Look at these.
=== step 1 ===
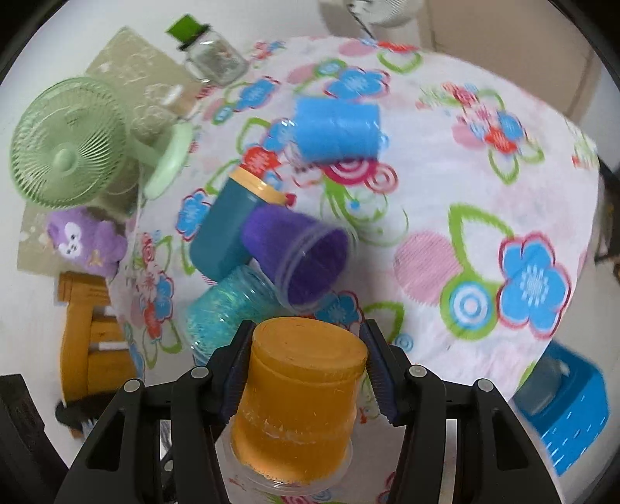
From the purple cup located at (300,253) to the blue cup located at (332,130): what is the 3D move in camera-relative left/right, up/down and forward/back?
Right 25 mm, then up 105 mm, then forward 31 mm
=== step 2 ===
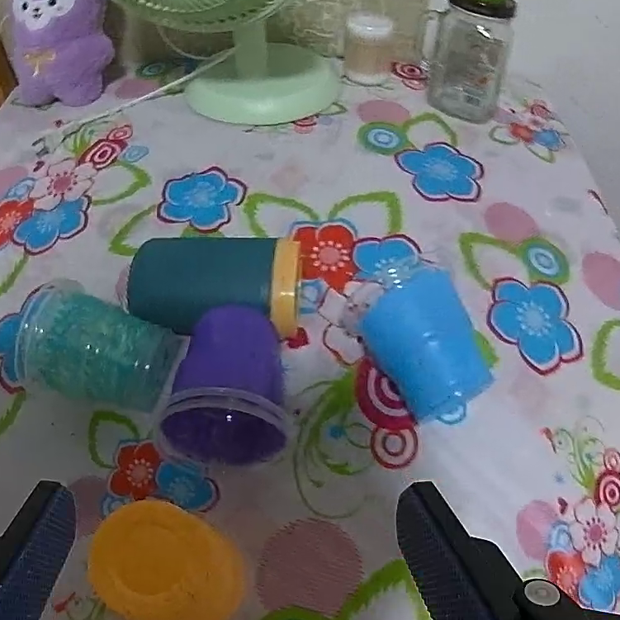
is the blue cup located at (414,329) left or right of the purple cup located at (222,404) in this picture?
Right
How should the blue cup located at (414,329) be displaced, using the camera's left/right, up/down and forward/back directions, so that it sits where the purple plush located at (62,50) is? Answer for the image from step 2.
Left 297 mm, then up 336 mm, then forward 212 mm
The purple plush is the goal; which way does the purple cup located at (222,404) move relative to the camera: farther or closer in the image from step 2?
Farther
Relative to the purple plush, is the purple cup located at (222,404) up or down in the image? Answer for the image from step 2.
Down
